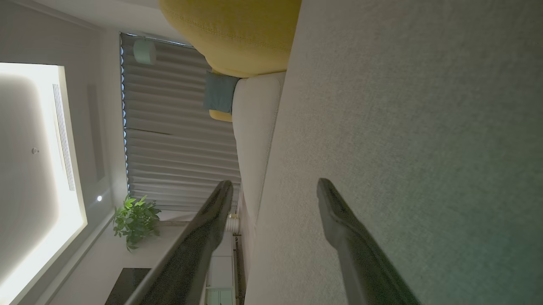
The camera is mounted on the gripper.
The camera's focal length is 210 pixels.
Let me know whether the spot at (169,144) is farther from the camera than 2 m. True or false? True.
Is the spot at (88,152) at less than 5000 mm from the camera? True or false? True.
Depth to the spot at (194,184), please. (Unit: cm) 407.2 cm.
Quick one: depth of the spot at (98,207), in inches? 135.5 in.
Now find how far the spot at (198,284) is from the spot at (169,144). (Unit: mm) 4069 mm.
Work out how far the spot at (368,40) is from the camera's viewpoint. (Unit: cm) 15.5 cm.
